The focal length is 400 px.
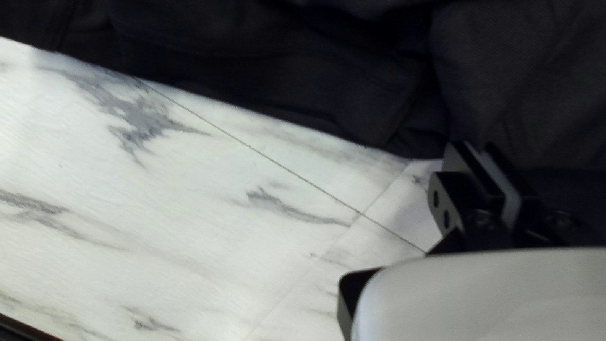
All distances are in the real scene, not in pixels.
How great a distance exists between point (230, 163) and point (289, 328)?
15.5 cm

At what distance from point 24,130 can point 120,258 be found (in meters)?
0.111

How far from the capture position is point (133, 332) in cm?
35.0

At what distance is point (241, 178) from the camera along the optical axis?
0.256 metres

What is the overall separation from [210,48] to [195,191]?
11.2cm

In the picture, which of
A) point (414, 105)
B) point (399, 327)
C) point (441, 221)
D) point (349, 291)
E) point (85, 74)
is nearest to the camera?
point (399, 327)

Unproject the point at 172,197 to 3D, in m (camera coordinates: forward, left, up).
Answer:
(0.270, 0.087, -0.018)

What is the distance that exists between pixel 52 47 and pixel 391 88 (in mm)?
163

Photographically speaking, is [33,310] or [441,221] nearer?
[441,221]

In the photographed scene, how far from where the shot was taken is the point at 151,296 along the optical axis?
323 mm

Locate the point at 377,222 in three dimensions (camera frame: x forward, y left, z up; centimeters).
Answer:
(26.3, -4.9, -3.4)

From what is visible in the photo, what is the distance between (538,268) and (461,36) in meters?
0.113

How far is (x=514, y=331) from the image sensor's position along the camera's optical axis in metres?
0.063

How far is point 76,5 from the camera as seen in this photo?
0.590 feet

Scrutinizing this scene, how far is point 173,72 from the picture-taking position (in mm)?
205

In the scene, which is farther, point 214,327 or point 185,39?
point 214,327

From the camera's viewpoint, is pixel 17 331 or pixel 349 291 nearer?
pixel 349 291

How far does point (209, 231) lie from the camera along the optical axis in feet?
0.926

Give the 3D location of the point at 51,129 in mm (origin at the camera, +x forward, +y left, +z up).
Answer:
(254, 157, 26)

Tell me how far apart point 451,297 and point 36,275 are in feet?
1.166

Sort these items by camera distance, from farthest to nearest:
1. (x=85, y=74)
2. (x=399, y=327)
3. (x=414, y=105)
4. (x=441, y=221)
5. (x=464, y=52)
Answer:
(x=85, y=74)
(x=414, y=105)
(x=464, y=52)
(x=441, y=221)
(x=399, y=327)

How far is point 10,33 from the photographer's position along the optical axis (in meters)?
0.186

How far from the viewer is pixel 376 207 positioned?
25.7 centimetres
